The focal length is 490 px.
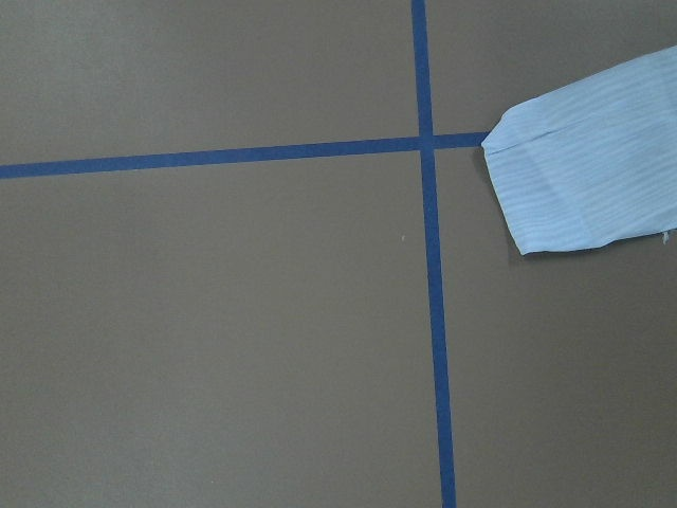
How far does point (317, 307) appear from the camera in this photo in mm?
357

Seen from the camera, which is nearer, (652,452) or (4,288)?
(652,452)

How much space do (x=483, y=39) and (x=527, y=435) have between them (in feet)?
0.934

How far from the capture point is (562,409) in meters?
0.348

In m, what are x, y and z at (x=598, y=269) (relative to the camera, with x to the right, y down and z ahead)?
(0.183, 0.009, 0.348)

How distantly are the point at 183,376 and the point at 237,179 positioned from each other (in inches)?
5.90

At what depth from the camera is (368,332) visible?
13.98 inches

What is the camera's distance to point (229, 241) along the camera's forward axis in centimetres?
36.1

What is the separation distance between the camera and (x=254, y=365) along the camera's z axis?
359 mm

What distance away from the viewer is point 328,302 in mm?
357

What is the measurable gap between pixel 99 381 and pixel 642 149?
425 millimetres

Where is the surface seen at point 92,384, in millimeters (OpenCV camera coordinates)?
(-183, 95, 365)

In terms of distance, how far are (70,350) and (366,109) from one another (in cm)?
28.2

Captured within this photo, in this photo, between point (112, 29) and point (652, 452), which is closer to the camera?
point (652, 452)

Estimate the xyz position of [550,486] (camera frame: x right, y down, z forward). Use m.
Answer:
(0.150, 0.162, 0.348)

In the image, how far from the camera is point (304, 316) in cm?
35.8

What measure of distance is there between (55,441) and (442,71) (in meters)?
0.395

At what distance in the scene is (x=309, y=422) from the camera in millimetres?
356

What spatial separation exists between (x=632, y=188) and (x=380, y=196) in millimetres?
176

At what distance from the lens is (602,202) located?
0.345 metres
